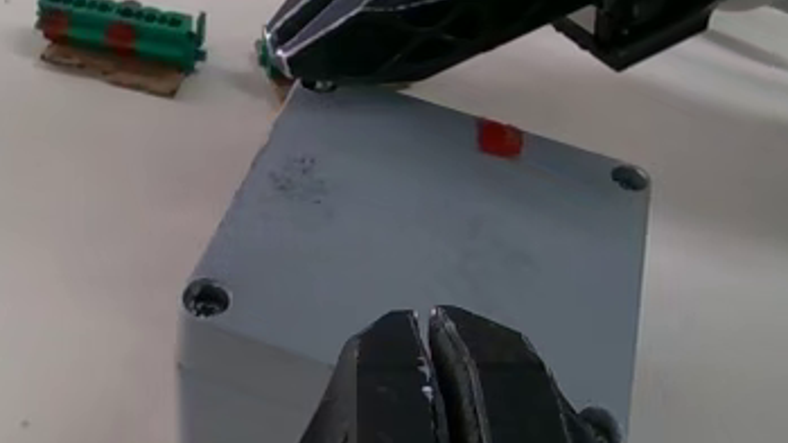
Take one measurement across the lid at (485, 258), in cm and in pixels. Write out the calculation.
Real span ≈ 8.0 cm
Edge pixels: (216, 236), (639, 272)
Span in the image = sqrt((639 - 216)^2 + (272 - 236)^2) = 425 px
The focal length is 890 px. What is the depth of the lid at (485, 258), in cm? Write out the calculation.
Distance = focal length * real span / span in the image = 890 * 8.0 / 425 = 16.8 cm
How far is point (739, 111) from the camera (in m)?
0.303
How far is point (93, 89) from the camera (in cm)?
26.3
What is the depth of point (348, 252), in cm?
16.2
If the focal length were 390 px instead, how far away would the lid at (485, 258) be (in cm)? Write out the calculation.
Distance = focal length * real span / span in the image = 390 * 8.0 / 425 = 7.3 cm
